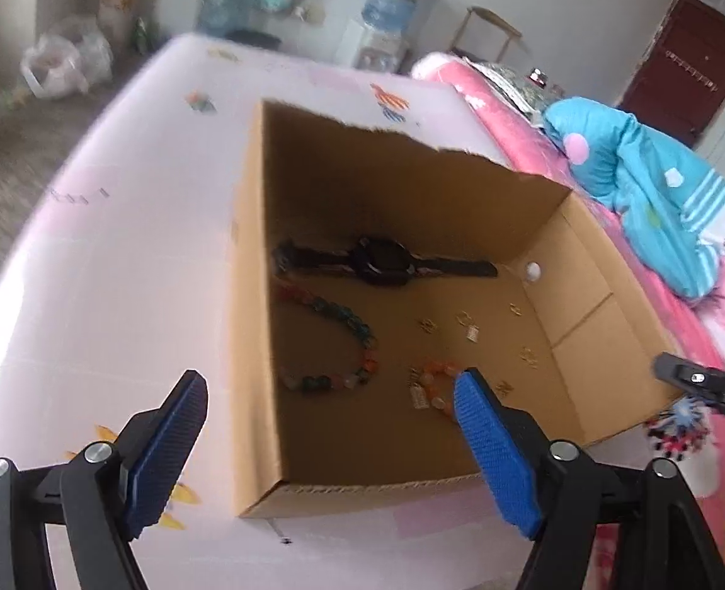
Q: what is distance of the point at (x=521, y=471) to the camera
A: It's 7.2 cm away.
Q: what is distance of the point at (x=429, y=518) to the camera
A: It's 20.2 cm away.
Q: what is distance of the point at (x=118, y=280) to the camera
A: It's 21.5 cm away.
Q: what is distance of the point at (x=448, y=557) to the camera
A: It's 18.9 cm away.
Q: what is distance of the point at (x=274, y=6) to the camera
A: It's 146.8 cm away.
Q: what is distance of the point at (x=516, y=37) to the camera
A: It's 185.1 cm away.
